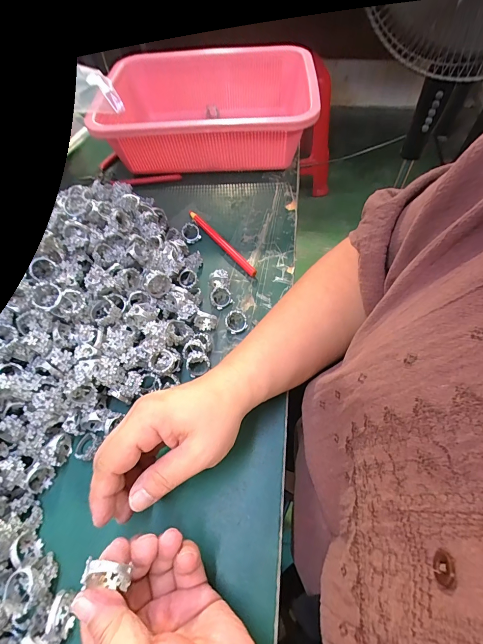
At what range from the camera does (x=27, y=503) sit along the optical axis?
9.99 inches

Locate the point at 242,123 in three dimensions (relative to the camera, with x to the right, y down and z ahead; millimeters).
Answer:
(1, -241, 389)

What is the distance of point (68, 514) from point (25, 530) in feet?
0.096

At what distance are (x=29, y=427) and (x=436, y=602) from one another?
0.287m

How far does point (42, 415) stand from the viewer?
0.260 meters

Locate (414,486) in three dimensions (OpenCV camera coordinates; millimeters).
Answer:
(85, 81, 158)

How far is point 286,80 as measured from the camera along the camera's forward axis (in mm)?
487

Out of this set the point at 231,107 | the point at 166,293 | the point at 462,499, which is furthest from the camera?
the point at 231,107

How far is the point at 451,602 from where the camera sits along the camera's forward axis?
12.8cm

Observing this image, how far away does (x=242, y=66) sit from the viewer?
19.60 inches

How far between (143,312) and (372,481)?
0.726 feet

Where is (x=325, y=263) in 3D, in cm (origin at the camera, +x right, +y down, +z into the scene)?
(8.1, -5.7, 30.8)

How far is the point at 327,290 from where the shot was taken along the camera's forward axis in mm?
286

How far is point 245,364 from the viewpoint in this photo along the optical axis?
0.247 metres

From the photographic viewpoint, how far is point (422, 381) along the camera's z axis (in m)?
0.162

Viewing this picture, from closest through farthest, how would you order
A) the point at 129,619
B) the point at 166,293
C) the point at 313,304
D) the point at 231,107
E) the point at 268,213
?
the point at 129,619
the point at 313,304
the point at 166,293
the point at 268,213
the point at 231,107

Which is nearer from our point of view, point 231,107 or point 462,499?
point 462,499

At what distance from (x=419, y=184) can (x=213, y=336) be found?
0.228 meters

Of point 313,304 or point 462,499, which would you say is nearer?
point 462,499

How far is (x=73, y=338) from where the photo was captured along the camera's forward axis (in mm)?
291

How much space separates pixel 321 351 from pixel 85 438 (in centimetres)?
21.9

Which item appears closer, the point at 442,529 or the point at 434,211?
the point at 442,529

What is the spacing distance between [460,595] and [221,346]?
0.789 ft
